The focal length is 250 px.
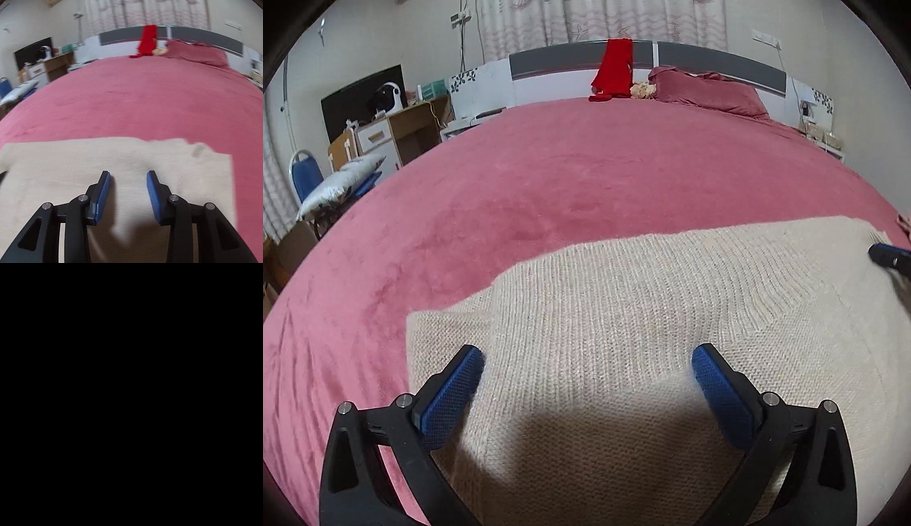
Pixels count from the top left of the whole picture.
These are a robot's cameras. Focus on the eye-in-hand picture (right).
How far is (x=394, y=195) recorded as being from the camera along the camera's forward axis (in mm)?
345

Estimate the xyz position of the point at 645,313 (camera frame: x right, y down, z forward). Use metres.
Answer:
(0.029, 0.019, 0.117)

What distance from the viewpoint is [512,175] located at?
0.950 ft

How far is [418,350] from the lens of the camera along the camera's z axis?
0.107m

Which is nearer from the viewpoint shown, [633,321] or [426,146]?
[633,321]

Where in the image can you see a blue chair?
(303,174)

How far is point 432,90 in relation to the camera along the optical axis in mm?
1227

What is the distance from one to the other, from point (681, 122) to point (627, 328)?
619mm

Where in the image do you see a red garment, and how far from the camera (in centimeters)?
(615, 66), 105.4 centimeters

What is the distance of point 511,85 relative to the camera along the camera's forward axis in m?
1.238

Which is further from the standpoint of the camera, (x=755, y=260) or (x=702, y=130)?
(x=702, y=130)

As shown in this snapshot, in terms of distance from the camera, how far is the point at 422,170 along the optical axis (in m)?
0.426

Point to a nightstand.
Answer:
(835, 153)

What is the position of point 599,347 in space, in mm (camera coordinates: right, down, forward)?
(6, 33, 107)

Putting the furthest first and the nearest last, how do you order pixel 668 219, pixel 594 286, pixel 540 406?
pixel 668 219, pixel 594 286, pixel 540 406

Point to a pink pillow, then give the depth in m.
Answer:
(705, 92), 0.949 m

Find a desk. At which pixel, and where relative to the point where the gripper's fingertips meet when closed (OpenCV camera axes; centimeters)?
[405,125], offset (-124.5, -105.1, 100.7)

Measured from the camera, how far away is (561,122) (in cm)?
56.3

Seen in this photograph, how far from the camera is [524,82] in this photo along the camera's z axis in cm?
121.5

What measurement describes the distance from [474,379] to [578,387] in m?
0.046

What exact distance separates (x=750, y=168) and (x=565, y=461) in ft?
1.287

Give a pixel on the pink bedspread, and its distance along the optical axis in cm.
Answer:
(587, 174), 26.3 cm

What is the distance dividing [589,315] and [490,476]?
0.086 metres
